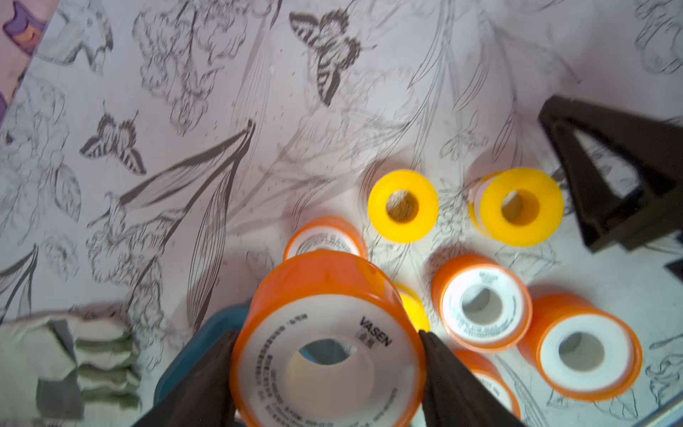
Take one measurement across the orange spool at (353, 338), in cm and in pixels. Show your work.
True span ≈ 6.3 cm
Edge pixels: (237, 338), (419, 338)
Span in the image = 419 - 237 = 182 px
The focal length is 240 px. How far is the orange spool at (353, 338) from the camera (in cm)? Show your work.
Distance = focal length * true span / span in the image = 240 * 6.3 / 182 = 8.3 cm
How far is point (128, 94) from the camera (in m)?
0.268
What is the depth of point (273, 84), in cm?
23.8
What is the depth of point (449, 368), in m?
0.073
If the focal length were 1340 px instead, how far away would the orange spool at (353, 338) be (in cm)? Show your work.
Distance = focal length * true span / span in the image = 1340 * 6.3 / 182 = 46.4 cm
